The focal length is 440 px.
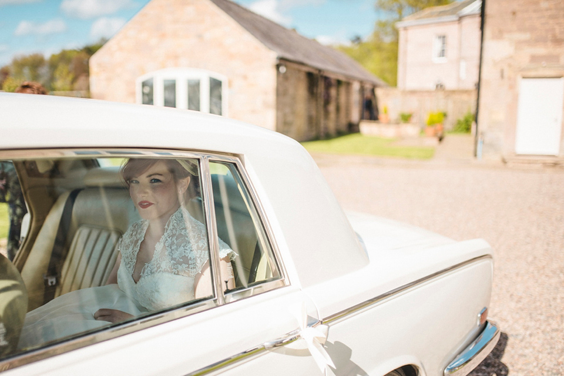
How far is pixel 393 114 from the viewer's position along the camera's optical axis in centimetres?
2862

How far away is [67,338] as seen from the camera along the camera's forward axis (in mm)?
1154

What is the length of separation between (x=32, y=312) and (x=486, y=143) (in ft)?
49.8

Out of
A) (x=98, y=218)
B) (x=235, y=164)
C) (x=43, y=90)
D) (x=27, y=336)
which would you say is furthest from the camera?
(x=43, y=90)

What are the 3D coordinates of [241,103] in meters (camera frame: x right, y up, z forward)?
(-1.62, 3.35, 17.53)

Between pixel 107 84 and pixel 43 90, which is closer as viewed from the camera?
pixel 43 90

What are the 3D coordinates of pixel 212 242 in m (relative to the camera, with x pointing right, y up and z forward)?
(-0.23, -0.18, 1.45)

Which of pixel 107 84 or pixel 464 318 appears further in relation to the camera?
pixel 107 84

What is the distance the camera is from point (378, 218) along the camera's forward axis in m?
2.98

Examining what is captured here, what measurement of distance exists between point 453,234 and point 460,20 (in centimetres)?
2845

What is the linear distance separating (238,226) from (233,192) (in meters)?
0.14

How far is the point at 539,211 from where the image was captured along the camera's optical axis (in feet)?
25.9

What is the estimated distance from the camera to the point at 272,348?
138 centimetres

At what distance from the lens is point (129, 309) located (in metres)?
1.57

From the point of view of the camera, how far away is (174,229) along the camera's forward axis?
1602 mm

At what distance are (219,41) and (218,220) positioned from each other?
17122mm

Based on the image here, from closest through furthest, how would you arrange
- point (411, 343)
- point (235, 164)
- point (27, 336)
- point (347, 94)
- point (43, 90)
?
point (27, 336), point (235, 164), point (411, 343), point (43, 90), point (347, 94)

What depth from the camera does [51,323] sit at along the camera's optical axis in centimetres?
138

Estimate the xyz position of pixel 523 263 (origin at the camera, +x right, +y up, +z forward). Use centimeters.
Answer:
(287, -90, 524)

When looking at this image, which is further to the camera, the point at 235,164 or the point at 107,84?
the point at 107,84

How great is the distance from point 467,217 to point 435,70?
27158 mm

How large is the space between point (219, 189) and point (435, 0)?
5486 cm

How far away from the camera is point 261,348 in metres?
1.36
